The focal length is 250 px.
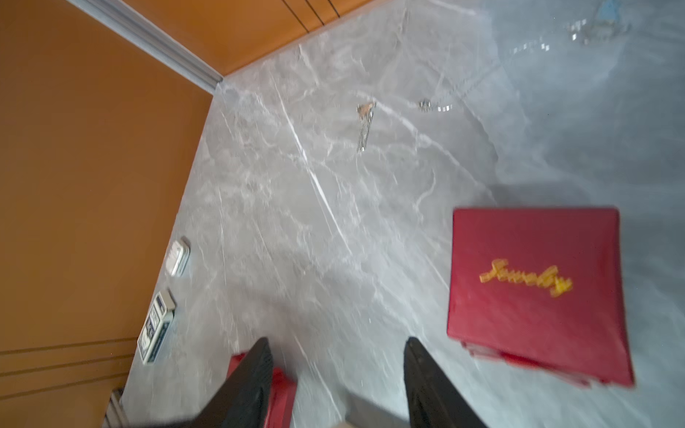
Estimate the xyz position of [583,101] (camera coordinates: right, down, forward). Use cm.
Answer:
(18.1, -7.9, 18.8)

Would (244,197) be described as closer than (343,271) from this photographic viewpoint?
No

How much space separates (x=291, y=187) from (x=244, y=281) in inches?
5.90

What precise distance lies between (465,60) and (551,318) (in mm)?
228

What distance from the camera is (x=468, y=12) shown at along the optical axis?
26.1 centimetres

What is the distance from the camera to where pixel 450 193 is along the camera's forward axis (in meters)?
0.227

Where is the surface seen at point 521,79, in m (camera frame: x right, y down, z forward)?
(0.156, -0.109, 0.216)

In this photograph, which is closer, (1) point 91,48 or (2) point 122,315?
(1) point 91,48

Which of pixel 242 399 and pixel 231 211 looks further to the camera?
pixel 231 211

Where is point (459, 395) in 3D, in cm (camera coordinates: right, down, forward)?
(3.2, 4.6, 6.8)

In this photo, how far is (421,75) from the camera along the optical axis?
27.5 cm

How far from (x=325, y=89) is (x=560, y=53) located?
26.6 centimetres

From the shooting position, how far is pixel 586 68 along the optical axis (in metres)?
0.192

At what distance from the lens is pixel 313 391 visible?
0.258 m

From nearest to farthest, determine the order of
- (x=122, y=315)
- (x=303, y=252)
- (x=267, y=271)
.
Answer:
(x=303, y=252), (x=267, y=271), (x=122, y=315)

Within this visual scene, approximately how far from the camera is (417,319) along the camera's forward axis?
0.218 metres

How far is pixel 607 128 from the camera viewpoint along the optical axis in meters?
0.177

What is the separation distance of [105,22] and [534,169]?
771 mm

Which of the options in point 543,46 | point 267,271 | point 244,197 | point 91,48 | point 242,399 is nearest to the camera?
point 242,399

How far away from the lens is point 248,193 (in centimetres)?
41.6

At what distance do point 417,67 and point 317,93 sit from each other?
15.6cm

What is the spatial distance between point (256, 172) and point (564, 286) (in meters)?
0.401

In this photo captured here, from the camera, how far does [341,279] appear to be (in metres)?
0.271
